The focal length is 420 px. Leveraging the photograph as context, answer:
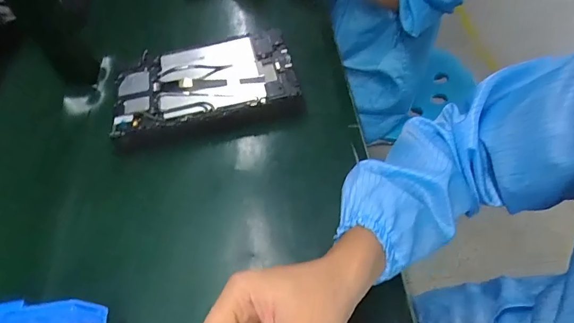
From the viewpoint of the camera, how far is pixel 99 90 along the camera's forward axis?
59.4 cm

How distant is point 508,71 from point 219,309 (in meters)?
0.333

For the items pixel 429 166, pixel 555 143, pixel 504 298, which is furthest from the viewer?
pixel 504 298

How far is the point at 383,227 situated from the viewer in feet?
1.102

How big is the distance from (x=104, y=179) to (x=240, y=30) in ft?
1.018

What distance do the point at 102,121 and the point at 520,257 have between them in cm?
101.2

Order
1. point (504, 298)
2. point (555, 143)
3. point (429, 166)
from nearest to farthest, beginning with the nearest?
point (555, 143) → point (429, 166) → point (504, 298)

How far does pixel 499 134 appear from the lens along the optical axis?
36.3cm

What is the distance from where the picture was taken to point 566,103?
0.311 m

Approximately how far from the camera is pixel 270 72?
55.0 cm

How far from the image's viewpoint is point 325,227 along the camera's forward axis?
0.468 m

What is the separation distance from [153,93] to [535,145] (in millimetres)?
435

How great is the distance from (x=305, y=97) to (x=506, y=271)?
0.829 meters

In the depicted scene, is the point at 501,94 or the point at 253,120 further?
the point at 253,120

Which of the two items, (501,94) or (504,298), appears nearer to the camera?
(501,94)

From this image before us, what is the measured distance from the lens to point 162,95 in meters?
0.541

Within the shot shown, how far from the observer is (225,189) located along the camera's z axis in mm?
491

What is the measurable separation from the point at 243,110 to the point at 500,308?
1.228 ft

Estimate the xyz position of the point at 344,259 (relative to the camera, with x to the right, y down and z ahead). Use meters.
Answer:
(0.043, 0.074, 0.314)

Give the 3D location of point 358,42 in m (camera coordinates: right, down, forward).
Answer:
(0.132, -0.219, 0.771)

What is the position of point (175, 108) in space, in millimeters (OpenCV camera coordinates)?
(-141, -67, 528)

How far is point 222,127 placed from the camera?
0.513 metres

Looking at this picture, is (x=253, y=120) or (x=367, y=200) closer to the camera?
(x=367, y=200)
